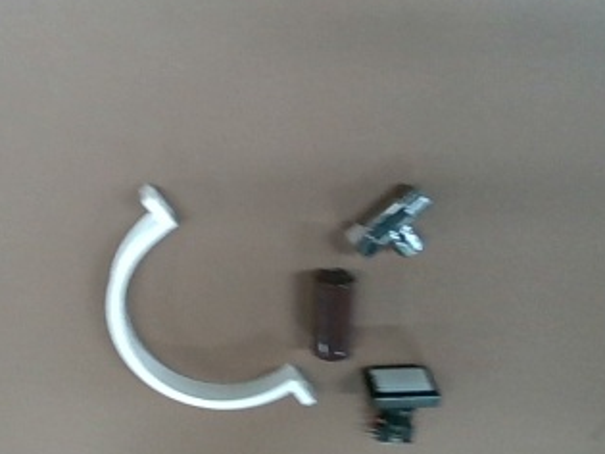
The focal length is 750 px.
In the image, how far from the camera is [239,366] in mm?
563

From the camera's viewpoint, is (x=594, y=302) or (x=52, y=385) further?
(x=594, y=302)

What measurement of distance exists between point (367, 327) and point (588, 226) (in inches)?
6.84

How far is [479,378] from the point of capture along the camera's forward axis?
597 mm

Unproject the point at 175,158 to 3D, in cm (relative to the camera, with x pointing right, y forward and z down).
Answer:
(-8.7, 50.1, -4.7)

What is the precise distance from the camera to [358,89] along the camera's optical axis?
505 mm

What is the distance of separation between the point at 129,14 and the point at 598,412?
47.3 cm

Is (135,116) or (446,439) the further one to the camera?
(446,439)

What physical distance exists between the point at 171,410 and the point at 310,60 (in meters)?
0.28

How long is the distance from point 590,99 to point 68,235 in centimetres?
37.0

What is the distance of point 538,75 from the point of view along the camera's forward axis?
521 mm

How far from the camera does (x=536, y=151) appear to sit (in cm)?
53.9

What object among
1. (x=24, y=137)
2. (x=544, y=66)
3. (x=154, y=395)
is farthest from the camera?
(x=154, y=395)

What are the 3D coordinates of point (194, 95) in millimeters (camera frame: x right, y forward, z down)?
(-72, 489, -87)

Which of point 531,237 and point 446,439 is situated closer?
point 531,237

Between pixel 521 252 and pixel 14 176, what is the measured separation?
36.5 cm

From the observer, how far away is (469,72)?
513mm

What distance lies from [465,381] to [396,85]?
240 mm

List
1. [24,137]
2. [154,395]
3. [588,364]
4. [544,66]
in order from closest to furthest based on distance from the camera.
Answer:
1. [24,137]
2. [544,66]
3. [154,395]
4. [588,364]

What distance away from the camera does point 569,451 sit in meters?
0.64

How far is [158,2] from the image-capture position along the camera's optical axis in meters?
0.47

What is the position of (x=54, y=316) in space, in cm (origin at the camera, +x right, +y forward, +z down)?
(-18.1, 52.7, 6.5)

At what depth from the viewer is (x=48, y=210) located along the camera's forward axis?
0.50m
